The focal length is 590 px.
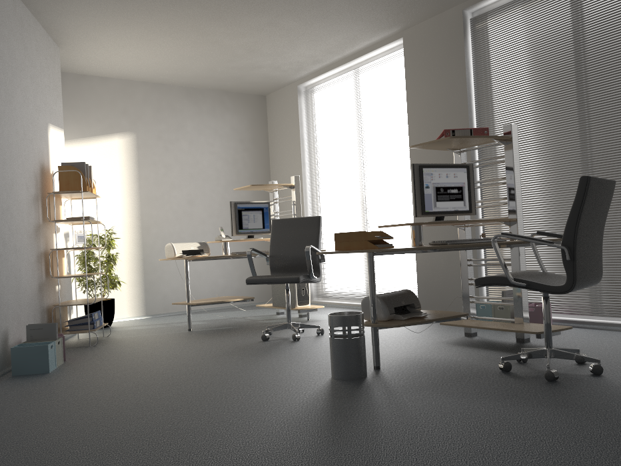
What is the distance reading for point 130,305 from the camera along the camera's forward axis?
727cm

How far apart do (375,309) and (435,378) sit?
0.56 meters

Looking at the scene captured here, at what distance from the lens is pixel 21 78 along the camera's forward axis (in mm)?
4908

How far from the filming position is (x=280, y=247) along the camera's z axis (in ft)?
17.6

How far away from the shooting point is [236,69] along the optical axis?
7.26m

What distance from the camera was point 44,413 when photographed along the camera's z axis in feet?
9.75

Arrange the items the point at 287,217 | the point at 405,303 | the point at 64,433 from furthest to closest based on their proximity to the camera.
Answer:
the point at 287,217 → the point at 405,303 → the point at 64,433

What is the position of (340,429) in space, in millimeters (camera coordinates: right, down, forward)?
(124, 820, 2456)

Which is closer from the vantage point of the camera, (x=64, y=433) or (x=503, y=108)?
(x=64, y=433)

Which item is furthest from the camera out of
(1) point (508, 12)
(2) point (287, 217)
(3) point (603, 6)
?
(2) point (287, 217)

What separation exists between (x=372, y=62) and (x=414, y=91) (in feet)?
2.95

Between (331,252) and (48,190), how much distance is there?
3162 mm

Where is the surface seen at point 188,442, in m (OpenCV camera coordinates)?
(-0.50, 0.85, 2.39)

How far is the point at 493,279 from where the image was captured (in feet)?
10.8

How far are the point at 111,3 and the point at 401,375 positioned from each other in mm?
4037

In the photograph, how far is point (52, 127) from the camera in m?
5.74

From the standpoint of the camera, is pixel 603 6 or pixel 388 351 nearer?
pixel 388 351

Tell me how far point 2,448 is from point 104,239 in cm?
491

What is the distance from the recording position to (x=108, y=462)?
2.21 metres

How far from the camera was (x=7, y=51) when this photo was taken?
4607 mm

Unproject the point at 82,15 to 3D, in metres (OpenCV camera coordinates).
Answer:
(-2.08, -1.98, 5.38)

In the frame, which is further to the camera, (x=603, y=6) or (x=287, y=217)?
(x=287, y=217)

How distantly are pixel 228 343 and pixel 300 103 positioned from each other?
406 centimetres
